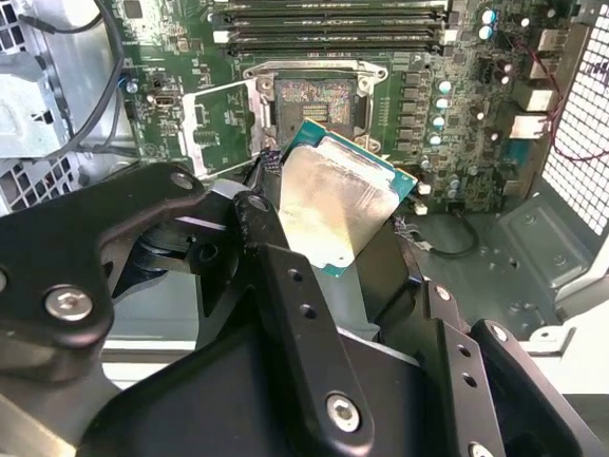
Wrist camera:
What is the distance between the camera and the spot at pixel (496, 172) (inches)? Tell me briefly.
Around 13.2 in.
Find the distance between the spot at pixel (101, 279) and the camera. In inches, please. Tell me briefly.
The spot at pixel (101, 279) sits about 2.6 in away.
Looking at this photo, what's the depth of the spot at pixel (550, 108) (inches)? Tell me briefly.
That's 11.1 in.
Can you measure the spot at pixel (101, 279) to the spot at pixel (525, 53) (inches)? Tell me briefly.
~12.3 in
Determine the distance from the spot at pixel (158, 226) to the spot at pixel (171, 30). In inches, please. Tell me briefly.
Looks like 9.2 in.
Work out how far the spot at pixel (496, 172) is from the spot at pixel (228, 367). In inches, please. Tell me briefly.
12.7 in or so.
